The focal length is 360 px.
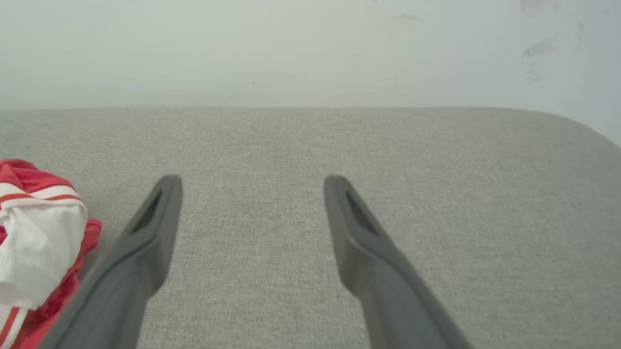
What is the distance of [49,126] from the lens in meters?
0.405

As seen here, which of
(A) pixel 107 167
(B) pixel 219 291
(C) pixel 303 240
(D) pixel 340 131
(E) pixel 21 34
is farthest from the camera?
(E) pixel 21 34

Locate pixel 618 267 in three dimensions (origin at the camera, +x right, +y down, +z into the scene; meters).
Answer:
(0.217, 0.066, 0.284)

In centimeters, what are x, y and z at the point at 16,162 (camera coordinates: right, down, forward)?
(-20.1, -0.8, 21.6)

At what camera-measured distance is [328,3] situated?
54.2cm

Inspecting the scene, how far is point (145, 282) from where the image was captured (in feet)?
0.252

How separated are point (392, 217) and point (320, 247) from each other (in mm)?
68

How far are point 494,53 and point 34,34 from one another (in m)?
0.760

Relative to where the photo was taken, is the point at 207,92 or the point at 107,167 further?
the point at 207,92

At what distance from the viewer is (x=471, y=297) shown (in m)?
0.252

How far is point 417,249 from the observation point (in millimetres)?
279

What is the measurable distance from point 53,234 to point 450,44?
0.589 meters

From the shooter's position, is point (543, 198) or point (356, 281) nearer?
point (356, 281)

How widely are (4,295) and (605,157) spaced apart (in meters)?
0.526

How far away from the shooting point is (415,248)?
0.918ft

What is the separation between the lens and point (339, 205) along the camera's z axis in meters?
0.097

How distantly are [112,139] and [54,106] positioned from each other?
1.233ft

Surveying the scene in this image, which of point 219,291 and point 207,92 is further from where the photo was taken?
point 207,92

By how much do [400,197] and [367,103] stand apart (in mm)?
349

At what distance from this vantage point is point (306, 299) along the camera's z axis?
9.40 inches

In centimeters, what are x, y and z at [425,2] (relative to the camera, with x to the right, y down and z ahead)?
(16.6, -25.3, 55.0)

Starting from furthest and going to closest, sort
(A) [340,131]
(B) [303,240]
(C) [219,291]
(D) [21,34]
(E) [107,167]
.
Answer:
(D) [21,34] > (A) [340,131] > (E) [107,167] > (B) [303,240] > (C) [219,291]

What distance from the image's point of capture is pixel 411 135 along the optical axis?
16.18 inches
